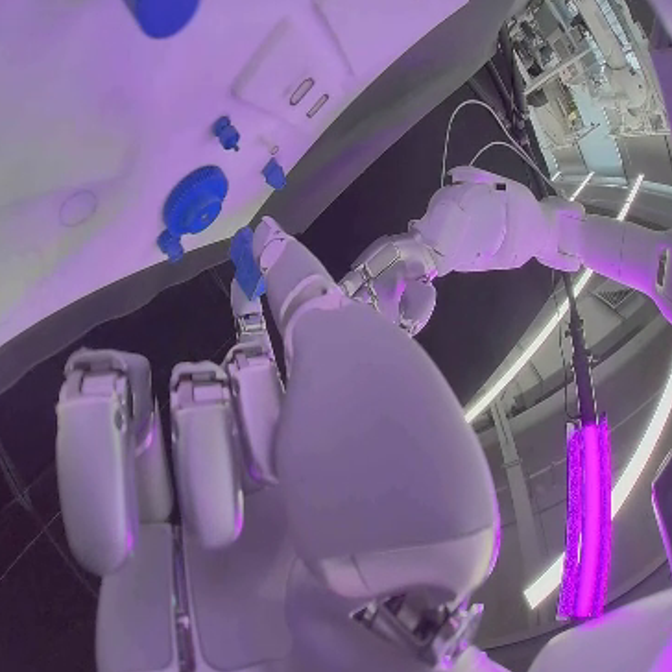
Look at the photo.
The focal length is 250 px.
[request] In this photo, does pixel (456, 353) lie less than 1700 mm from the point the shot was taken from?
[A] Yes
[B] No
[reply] A
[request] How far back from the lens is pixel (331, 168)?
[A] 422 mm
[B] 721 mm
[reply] A
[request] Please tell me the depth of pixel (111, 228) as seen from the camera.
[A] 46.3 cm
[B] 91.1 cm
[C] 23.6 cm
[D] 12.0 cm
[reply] D
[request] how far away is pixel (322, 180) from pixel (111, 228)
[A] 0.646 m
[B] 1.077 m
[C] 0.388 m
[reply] C
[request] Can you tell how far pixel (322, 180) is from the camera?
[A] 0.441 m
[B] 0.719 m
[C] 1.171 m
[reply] A
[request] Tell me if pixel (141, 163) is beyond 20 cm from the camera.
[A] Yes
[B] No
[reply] B
